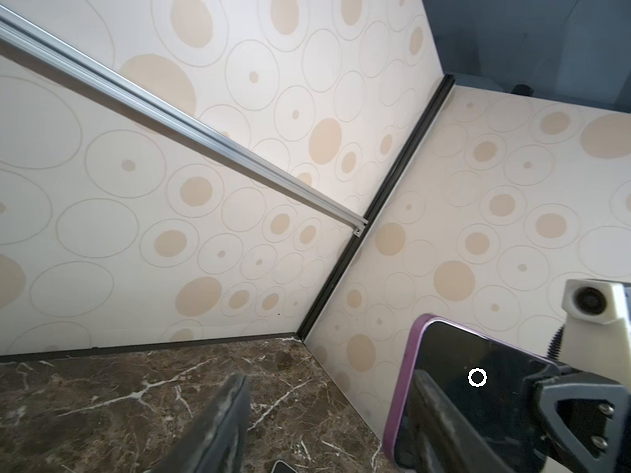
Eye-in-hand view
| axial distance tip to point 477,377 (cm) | 3.7 |
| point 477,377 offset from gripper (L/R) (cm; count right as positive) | +8.5 |
